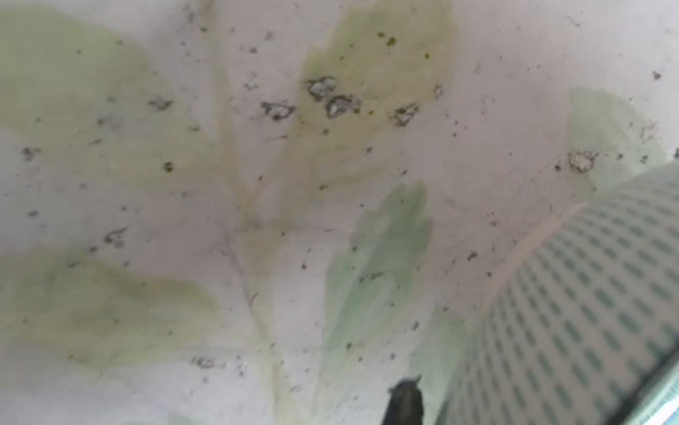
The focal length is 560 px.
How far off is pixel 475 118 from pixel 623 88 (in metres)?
0.045

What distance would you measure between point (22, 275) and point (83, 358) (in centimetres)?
2.0

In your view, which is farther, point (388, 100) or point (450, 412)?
point (388, 100)

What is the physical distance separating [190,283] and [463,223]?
0.205 ft

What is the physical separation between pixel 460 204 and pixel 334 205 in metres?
0.031

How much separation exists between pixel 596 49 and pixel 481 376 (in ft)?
0.325

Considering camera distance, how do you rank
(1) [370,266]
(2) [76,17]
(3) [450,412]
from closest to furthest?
(3) [450,412] < (2) [76,17] < (1) [370,266]

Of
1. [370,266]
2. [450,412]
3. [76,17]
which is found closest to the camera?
[450,412]

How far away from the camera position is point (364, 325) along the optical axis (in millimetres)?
142

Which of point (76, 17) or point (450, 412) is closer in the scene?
point (450, 412)

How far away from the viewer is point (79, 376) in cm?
13.3

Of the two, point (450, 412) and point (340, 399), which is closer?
point (450, 412)

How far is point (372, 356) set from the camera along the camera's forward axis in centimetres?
14.5

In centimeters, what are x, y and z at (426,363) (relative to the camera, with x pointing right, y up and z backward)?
(2.3, -3.4, -14.9)

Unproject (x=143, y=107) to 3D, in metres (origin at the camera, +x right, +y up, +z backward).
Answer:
(-0.038, 0.020, -0.120)

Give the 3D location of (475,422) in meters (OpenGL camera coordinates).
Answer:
(0.016, -0.022, -0.067)

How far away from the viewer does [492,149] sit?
5.38 inches

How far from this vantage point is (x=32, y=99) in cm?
11.6

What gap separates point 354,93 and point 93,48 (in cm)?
5.1

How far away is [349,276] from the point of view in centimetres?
13.8

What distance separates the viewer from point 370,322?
143mm

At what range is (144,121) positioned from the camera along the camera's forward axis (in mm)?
120

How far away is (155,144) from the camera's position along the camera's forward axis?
0.122 metres
